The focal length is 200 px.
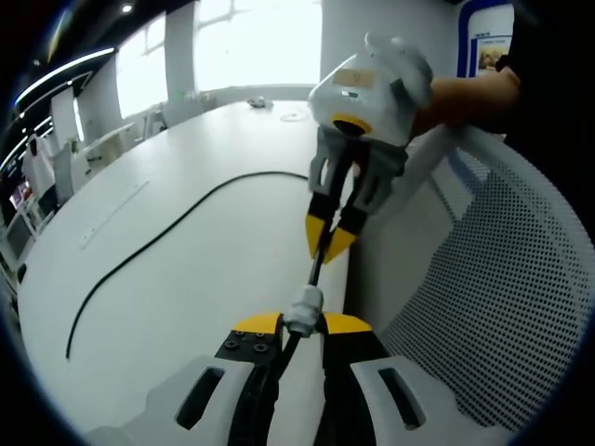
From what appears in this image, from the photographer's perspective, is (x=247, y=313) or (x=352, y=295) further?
(x=352, y=295)

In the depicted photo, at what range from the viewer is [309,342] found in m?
0.189

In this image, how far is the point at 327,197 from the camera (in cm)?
17.9

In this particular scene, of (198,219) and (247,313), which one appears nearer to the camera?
(247,313)

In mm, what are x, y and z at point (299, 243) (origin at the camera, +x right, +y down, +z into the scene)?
(-1, 30, 300)

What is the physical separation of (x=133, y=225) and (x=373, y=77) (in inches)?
18.65

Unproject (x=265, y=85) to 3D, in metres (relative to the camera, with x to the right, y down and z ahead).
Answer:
(-0.405, -1.618, 1.845)

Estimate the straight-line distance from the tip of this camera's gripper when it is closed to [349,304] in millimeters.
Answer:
145

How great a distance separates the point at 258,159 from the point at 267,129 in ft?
1.140

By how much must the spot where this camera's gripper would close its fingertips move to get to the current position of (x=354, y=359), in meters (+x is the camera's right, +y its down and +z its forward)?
(0.018, -0.005, -0.053)

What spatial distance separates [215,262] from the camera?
26.6cm

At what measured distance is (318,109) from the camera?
0.112m

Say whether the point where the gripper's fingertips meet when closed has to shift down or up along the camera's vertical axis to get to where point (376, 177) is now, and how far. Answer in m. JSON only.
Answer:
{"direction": "up", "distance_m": 0.098}

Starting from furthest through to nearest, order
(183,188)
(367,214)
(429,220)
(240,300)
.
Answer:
(183,188), (240,300), (429,220), (367,214)

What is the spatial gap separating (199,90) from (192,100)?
1.026 metres

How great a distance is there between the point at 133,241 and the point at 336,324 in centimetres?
39.5

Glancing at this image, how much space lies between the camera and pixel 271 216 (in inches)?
13.66

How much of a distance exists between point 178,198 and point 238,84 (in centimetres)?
231.6

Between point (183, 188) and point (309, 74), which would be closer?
point (183, 188)

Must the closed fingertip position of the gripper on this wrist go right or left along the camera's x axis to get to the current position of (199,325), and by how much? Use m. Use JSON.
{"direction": "left", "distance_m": 0.126}

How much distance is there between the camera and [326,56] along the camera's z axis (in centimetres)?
150.8

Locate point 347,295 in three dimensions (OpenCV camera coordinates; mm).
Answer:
(63, 97, 247)

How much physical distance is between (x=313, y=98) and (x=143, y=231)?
1.279 ft

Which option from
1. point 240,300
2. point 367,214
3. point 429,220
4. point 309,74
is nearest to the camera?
point 367,214

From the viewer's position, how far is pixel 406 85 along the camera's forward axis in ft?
0.256

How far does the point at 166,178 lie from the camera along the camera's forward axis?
0.461m

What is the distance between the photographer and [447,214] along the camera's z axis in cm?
17.2
